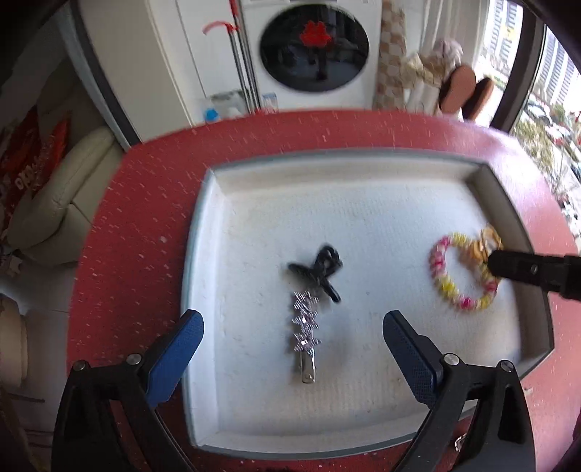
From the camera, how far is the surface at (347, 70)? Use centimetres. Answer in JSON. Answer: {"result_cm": 78.5}
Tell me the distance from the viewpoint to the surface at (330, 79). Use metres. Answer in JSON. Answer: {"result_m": 0.829}
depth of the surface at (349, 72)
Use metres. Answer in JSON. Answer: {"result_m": 0.791}
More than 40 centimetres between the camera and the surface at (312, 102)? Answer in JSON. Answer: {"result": true}
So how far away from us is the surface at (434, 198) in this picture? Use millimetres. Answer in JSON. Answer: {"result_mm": 182}
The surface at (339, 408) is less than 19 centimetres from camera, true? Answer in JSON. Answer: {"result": true}
